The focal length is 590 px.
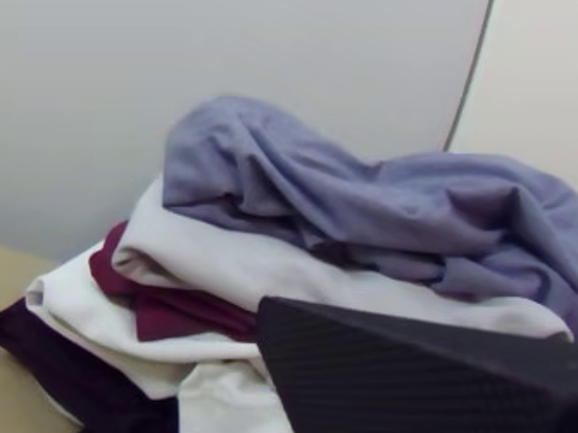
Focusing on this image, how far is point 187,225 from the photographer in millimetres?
266

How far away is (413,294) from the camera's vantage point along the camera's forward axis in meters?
0.26

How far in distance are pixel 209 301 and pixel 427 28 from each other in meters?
0.57

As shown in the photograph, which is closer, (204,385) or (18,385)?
(204,385)

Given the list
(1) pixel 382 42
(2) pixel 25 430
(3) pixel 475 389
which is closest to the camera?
(3) pixel 475 389

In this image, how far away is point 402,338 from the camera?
75 mm

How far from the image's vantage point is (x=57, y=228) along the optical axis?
23.20 inches

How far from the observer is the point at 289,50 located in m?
0.65

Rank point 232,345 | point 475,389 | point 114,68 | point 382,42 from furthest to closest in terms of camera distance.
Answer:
point 382,42 > point 114,68 > point 232,345 > point 475,389

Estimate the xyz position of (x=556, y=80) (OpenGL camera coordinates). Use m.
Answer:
(0.390, 0.171, -0.761)

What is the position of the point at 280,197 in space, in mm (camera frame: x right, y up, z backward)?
(-4, 9, -290)

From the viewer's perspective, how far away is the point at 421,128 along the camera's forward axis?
2.515 ft

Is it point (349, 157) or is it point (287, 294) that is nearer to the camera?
point (287, 294)

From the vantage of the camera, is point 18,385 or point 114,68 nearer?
point 18,385

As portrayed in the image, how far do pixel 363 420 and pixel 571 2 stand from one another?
835 millimetres

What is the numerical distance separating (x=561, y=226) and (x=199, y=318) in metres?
0.19

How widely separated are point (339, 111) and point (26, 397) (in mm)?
495

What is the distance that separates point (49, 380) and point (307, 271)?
166mm

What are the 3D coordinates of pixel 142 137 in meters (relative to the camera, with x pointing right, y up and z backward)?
(-0.152, 0.083, -0.599)

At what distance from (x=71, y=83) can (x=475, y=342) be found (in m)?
0.55

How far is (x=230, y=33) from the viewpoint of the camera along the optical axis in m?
0.61

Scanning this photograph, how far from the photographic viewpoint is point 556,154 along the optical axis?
30.43 inches

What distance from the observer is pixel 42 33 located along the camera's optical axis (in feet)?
1.71
